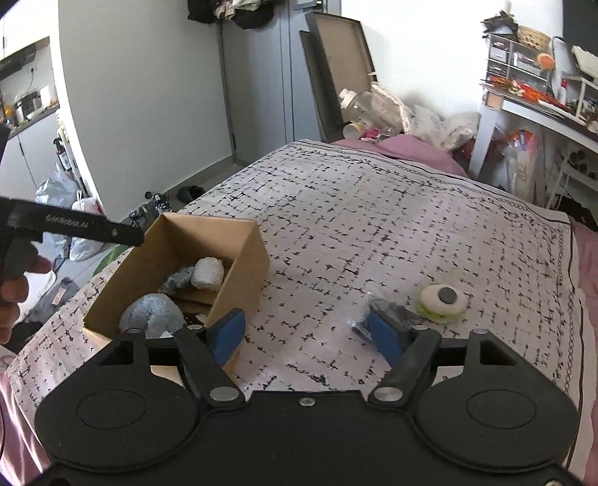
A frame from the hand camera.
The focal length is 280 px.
point column 107, row 258 distance from lens: 112.3 centimeters
z offset point column 530, row 214 from point column 427, row 310: 15.0 centimeters
foreground pick, point column 493, row 177 vs point column 527, row 357: point column 527, row 357
larger camera distance point column 268, row 88 or point column 368, row 386: point column 268, row 88
estimated 3D distance, point column 368, row 386 to point column 527, row 357: 21.6 centimeters
